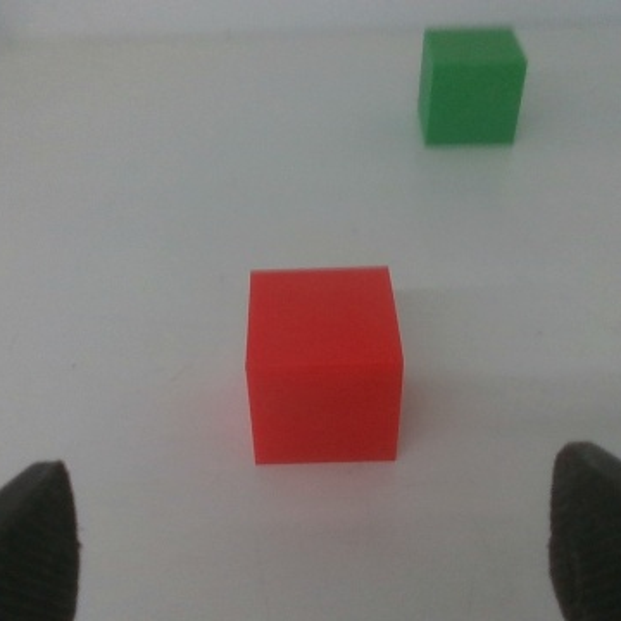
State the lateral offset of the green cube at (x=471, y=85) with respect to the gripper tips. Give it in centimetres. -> 9.4 centimetres to the right.
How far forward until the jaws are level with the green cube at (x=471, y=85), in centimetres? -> 34.4 centimetres or so.
